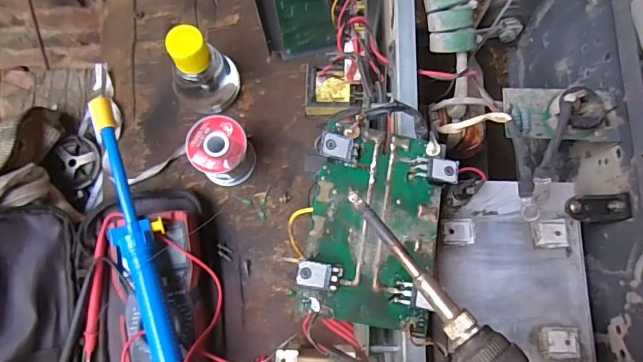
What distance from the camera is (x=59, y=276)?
1.537 feet

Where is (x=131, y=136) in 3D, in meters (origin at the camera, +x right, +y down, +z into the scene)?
(-0.229, -0.053, 0.539)

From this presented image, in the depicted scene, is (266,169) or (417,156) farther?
(266,169)

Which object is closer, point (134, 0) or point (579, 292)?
point (579, 292)

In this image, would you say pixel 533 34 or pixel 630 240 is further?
pixel 533 34

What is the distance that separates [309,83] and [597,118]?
230 mm

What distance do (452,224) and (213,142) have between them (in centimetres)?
25.9

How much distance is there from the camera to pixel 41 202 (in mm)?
475

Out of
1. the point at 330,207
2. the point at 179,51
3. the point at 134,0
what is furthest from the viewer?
the point at 134,0

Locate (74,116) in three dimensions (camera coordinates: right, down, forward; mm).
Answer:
(-306, -79, 552)

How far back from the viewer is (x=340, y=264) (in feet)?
0.924

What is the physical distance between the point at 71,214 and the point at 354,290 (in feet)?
1.157

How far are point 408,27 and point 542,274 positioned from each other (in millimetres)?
219

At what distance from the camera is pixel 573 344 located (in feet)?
1.103

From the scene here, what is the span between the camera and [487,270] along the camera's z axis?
0.353 meters

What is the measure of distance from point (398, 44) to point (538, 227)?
18.3cm

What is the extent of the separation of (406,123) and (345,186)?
7.4 centimetres

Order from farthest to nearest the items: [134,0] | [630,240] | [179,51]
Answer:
[134,0], [179,51], [630,240]

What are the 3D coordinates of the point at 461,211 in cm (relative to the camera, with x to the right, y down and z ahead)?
(11.4, 2.5, 36.3)

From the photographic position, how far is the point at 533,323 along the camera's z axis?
0.341m

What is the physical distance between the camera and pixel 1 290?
1.440 ft

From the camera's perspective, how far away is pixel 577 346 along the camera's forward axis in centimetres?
33.6

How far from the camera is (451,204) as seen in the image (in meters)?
0.363
